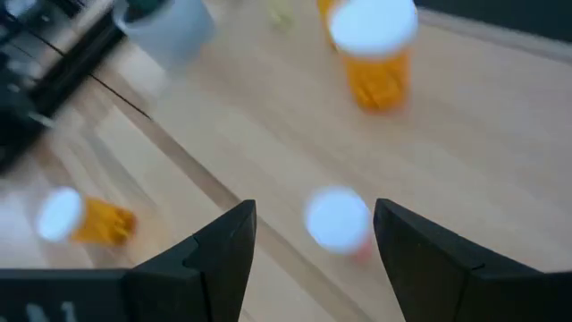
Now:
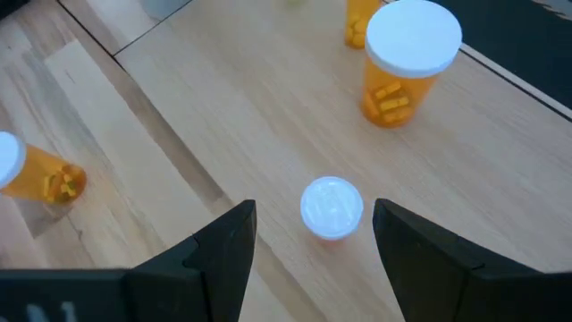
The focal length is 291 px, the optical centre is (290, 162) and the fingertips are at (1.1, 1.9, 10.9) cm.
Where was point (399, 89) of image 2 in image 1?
[385, 74]
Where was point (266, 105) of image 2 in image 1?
[272, 121]
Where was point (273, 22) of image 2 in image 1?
[266, 49]
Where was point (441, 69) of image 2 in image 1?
[407, 39]
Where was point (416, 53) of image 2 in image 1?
[381, 36]
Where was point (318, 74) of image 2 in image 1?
[315, 83]
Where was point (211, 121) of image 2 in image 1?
[226, 145]
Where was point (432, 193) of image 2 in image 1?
[439, 166]
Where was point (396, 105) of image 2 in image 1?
[385, 90]
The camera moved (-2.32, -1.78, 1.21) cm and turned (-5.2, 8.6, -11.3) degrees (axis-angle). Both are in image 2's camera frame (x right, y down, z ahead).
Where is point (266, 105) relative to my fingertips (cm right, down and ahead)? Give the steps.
Match in image 1: (272, 121)
Lens distortion: small
Without the rotation = (272, 121) rotated by (5.2, -8.6, 11.3) degrees = (238, 85)
Disparity in x = 238 - 266 = -28 px
Pixels from centre = 238 - 290 = -52 px
Depth = (focal length * move right - pixels from centre * move ahead) / disparity = (291 * (-2.32) - (-52) * 1.21) / (-28) = (-675.12 - (-62.92)) / (-28) = -612.2 / (-28) = 21.9 cm
Right of the camera = (x - centre x) * depth / focal length = (266 - 290) * 21.9 / 291 = -1.8 cm
Down from the camera = (y - centre y) * depth / focal length = (105 - 162) * 21.9 / 291 = -4.3 cm
From the fingertips = (right, down, depth) - fingertips = (-1.8, -4.3, 21.9) - (1.1, 1.9, 10.9) = (-2.9, -6.2, 11.0) cm
Between the fingers? no
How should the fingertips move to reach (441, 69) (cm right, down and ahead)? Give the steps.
Match in image 1: (407, 39)
Lens distortion: small
Without the rotation = (407, 39) rotated by (5.2, -8.6, 11.3) degrees = (386, 36)
Disparity in x = 386 - 441 = -55 px
Pixels from centre = 386 - 290 = 96 px
Depth = (focal length * move right - pixels from centre * move ahead) / disparity = (291 * (-2.32) - 96 * 1.21) / (-55) = (-675.12 - 116.16) / (-55) = -791.28 / (-55) = 14.4 cm
Right of the camera = (x - centre x) * depth / focal length = (441 - 290) * 14.4 / 291 = 7.5 cm
Down from the camera = (y - centre y) * depth / focal length = (69 - 162) * 14.4 / 291 = -4.6 cm
From the fingertips = (right, down, depth) - fingertips = (7.5, -4.6, 14.4) - (1.1, 1.9, 10.9) = (6.4, -6.5, 3.5) cm
Between the fingers? no
